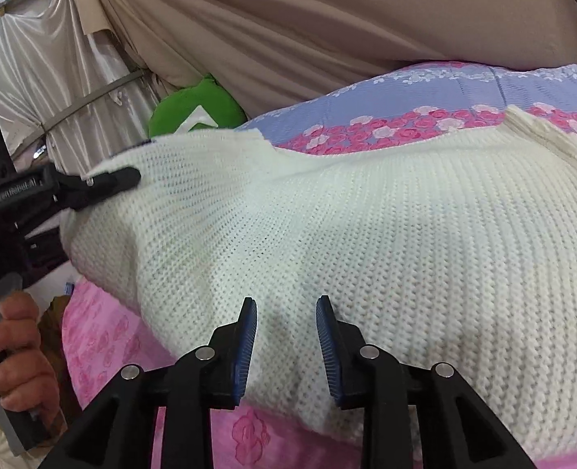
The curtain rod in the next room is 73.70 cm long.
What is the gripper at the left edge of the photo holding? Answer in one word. Sweater
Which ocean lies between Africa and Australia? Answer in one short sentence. The Indian Ocean lies between Africa and Australia.
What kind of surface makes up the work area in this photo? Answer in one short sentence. It is a bed with a pink and blue patterned cover.
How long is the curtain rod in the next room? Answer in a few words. 73.70 cm
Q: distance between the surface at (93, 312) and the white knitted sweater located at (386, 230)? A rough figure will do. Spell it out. Nineteen inches.
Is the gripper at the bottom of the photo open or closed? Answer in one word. Open
